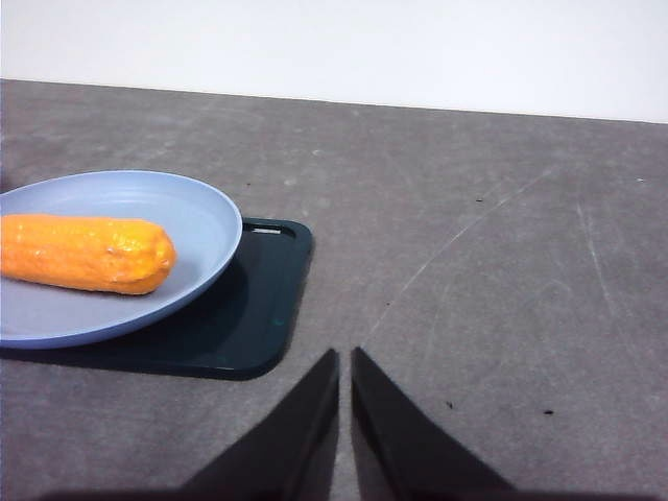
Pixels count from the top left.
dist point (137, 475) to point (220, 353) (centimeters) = 7.5
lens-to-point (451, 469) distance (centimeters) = 6.9
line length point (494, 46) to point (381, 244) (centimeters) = 40.7
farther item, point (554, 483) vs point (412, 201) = point (412, 201)
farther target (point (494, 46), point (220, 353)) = point (494, 46)
